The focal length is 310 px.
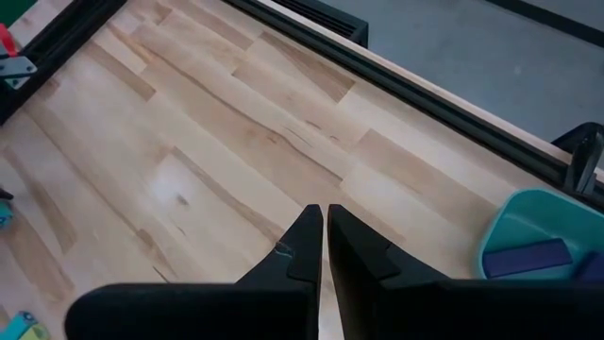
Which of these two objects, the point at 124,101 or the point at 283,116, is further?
the point at 124,101

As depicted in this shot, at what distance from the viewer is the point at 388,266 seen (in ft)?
0.211

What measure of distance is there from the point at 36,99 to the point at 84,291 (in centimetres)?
35.2

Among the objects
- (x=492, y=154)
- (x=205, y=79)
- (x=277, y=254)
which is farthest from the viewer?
(x=205, y=79)

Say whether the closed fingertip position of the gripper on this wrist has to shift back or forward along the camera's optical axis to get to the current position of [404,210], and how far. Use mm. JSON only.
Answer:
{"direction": "forward", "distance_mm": 240}

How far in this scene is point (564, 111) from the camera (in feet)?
3.771

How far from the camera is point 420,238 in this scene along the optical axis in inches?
13.24

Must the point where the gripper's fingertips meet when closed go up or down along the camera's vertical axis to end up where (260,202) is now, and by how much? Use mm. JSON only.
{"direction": "down", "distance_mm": 24}

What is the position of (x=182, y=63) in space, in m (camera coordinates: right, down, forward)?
(-0.186, -0.165, 0.483)

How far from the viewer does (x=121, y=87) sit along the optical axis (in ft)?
1.614

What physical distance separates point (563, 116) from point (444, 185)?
1167 mm

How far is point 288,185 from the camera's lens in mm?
385

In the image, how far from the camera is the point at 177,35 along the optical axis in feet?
1.656

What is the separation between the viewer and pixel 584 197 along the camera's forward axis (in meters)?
0.308

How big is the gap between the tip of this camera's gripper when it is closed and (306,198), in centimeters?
26.7

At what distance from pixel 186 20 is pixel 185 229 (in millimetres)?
350

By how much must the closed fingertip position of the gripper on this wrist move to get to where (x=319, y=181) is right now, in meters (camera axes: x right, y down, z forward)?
(0.013, -0.002, 0.270)

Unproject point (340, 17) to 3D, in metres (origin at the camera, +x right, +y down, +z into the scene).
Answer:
(0.109, -0.410, 0.831)

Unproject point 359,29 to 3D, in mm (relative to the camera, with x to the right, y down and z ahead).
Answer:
(155, -366, 808)

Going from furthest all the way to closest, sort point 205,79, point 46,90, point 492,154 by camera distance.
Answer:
point 46,90 > point 205,79 > point 492,154

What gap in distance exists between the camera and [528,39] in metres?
1.275

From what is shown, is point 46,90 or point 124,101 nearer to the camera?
point 124,101

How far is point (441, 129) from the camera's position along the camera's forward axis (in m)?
0.370

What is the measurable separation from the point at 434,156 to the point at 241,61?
304 mm

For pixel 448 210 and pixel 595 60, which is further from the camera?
pixel 595 60

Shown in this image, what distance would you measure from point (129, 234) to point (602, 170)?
1.839 ft

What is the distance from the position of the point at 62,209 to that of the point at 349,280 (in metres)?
0.507
